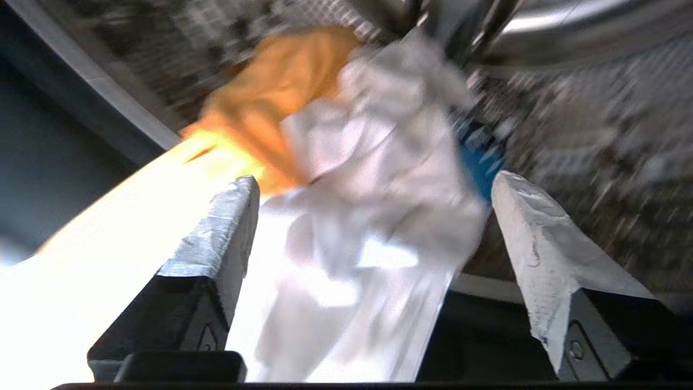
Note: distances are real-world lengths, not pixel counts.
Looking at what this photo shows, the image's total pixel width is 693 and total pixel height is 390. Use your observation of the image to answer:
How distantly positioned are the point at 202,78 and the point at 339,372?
10.60 inches

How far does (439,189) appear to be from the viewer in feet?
0.864

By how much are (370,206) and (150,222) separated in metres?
0.143

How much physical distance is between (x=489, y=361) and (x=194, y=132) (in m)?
0.230

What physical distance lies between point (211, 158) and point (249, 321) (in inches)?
4.35

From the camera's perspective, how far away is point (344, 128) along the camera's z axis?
0.260m

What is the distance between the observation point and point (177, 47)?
0.975 feet

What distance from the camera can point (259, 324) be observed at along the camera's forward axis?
21.2 centimetres

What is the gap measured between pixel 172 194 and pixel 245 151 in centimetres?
5.4

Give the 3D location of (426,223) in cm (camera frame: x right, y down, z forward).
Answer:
(5.4, 2.1, 24.3)

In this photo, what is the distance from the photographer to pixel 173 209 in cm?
22.7

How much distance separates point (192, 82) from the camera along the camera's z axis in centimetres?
30.2

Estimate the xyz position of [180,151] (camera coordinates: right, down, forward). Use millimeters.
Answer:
(-112, -28, 232)

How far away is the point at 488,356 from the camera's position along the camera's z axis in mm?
188

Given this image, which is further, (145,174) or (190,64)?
(190,64)

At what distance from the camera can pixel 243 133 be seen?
9.63 inches

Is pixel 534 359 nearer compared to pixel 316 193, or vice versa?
pixel 534 359

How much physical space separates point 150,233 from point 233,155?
0.236 feet

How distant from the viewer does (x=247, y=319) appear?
214mm

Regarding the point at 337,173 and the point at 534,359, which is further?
the point at 337,173

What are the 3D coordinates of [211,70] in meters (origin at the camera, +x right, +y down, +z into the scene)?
(-0.130, -0.116, 0.333)
